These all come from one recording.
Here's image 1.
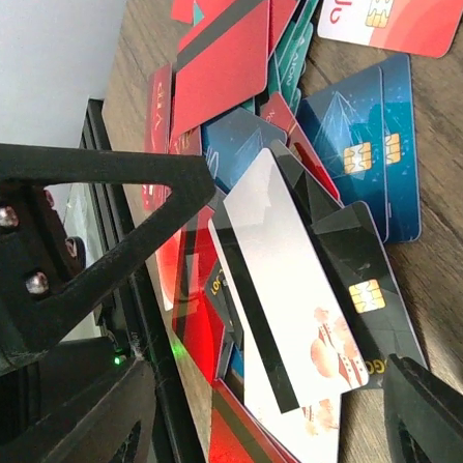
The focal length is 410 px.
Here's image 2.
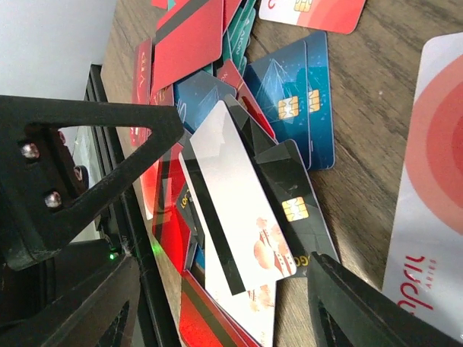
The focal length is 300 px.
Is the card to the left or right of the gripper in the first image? right
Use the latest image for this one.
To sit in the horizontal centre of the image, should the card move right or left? left
